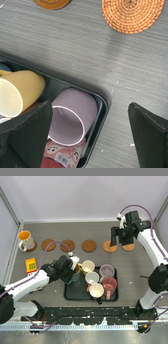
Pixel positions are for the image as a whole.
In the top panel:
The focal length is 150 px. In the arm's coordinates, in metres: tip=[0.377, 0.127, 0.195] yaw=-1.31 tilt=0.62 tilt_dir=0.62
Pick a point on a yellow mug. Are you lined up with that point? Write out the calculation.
Yellow mug: at (13, 92)
Where the gripper would land if it went straight down: (112, 69)
Offset right in the image ≈ -0.171 m
Offset up in the image ≈ -0.034 m
Image right, in the arm's axes = (cos(yaw), sin(yaw)) = (cos(-1.31), sin(-1.31)) = (0.258, -0.966)
Image up, in the arm's axes = (-sin(yaw), cos(yaw)) = (0.966, 0.258)
Move = offset right * image right + offset up * image up = -0.171 * (0.258, -0.966) + (-0.034) * (0.966, 0.258) = (-0.077, 0.156) m
Goal = tip + move = (0.377, 0.127) + (-0.077, 0.156) = (0.300, 0.283) m
Distance to move = sqrt((-0.077)^2 + 0.156^2) = 0.174 m
Lined up (within 0.02 m)? 0.174 >= 0.02, so no
